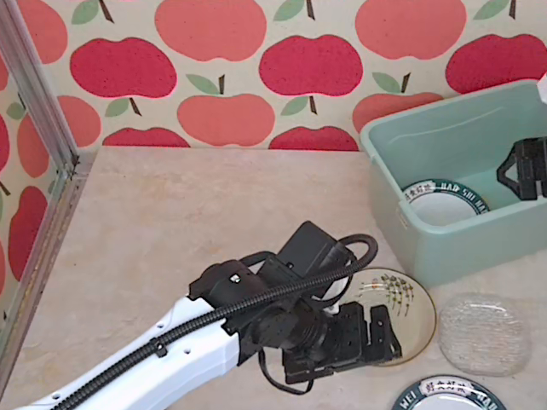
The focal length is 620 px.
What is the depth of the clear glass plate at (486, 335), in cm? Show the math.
Actual span ≈ 14.4 cm
Edge pixels: (486, 291), (486, 379)
Span in pixels = 379 − 291 = 88 px
Distance = focal length × actual span / span in pixels = 620 × 14.4 / 88 = 101.5 cm
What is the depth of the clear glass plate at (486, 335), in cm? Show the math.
Actual span ≈ 15.1 cm
Edge pixels: (438, 335), (535, 335)
Span in pixels = 535 − 438 = 97 px
Distance = focal length × actual span / span in pixels = 620 × 15.1 / 97 = 96.5 cm
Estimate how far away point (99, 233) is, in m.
1.122
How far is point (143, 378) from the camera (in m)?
0.481
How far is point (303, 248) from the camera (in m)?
0.609
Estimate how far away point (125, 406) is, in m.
0.460
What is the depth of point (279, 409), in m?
0.915
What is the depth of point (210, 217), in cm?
114.5
